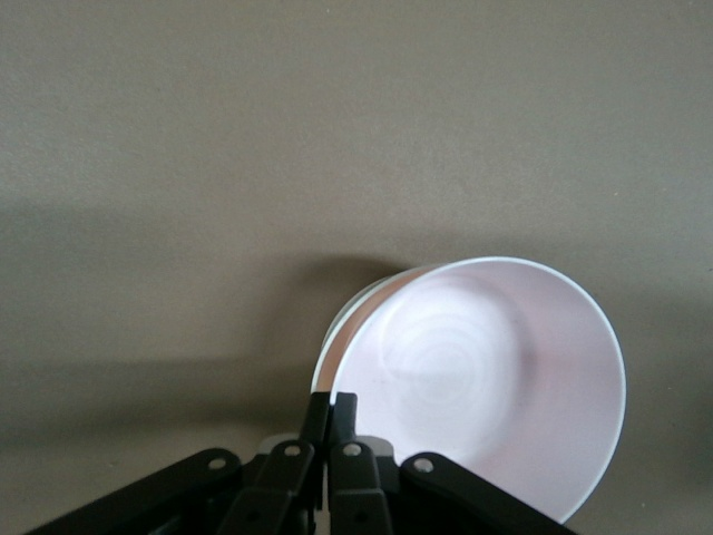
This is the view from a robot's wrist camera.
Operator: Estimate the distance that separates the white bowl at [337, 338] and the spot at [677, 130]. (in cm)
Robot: 23.9 centimetres
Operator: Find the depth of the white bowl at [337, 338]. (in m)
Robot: 0.178 metres
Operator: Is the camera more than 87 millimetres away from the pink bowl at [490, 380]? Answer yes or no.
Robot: yes
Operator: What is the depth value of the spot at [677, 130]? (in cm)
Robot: 25.4 centimetres
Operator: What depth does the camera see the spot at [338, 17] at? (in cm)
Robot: 20.0 centimetres
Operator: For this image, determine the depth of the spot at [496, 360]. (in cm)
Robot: 20.7 centimetres
